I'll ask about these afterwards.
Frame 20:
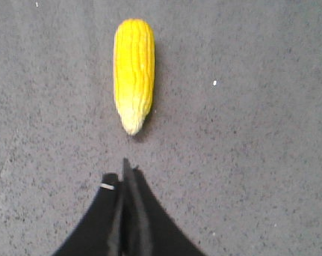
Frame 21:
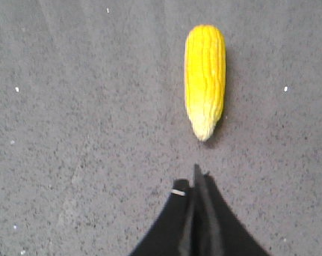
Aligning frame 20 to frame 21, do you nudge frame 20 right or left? right
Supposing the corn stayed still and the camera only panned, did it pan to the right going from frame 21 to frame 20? yes
